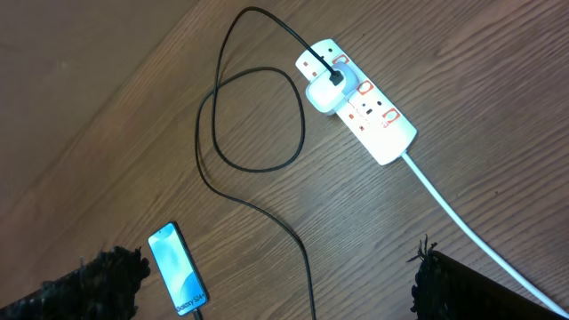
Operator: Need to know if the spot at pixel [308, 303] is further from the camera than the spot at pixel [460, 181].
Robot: yes
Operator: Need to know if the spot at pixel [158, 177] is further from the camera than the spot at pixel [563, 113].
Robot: yes
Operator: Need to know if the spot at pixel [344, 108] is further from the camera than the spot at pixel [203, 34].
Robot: no
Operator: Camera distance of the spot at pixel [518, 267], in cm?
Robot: about 34.5 cm
